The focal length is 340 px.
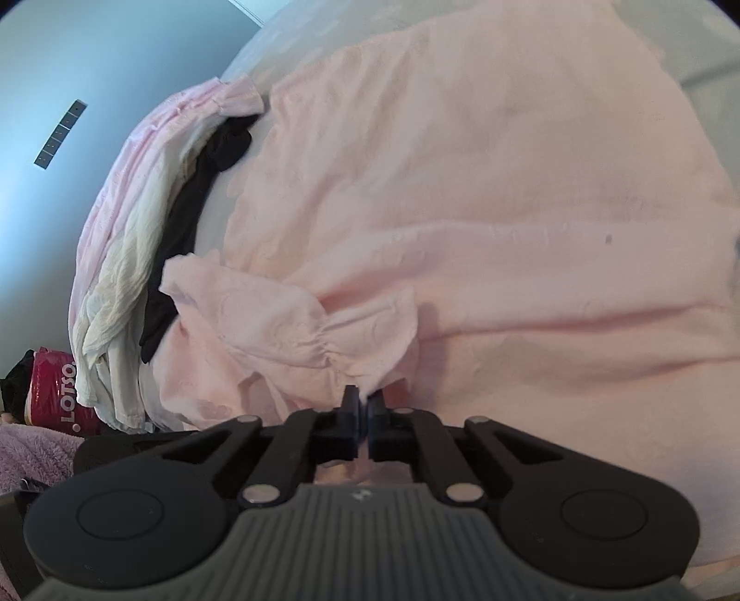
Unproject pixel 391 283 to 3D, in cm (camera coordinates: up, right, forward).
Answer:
(1.7, 1.5, 20.7)

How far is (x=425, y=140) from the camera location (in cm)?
26.8

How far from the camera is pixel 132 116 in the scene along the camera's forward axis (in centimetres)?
137.0

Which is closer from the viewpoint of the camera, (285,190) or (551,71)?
(551,71)

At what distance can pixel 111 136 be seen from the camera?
1301 millimetres

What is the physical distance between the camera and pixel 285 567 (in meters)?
0.039

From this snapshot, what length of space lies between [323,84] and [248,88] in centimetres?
16.9

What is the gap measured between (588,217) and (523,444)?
0.537 feet

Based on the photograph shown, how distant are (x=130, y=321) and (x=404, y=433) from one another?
0.539 meters

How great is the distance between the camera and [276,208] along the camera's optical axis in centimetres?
35.8

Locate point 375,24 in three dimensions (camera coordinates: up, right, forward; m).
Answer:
(0.486, 0.017, 0.438)

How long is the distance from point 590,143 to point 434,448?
0.229 meters

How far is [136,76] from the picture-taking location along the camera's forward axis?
1.316 meters

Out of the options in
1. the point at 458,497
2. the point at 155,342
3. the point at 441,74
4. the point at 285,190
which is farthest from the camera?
the point at 155,342

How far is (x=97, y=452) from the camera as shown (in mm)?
140

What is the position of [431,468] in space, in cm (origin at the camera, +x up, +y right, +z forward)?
(-3.1, 1.3, 6.4)

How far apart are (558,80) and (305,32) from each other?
72.9 centimetres

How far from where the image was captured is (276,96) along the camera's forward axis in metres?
0.510

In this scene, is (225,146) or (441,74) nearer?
(441,74)

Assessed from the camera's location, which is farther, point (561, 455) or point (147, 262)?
point (147, 262)

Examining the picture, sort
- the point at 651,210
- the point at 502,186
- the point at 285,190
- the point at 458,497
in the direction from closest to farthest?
the point at 458,497
the point at 651,210
the point at 502,186
the point at 285,190

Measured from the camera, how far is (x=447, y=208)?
0.752 ft

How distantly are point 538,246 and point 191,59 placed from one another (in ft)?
7.978
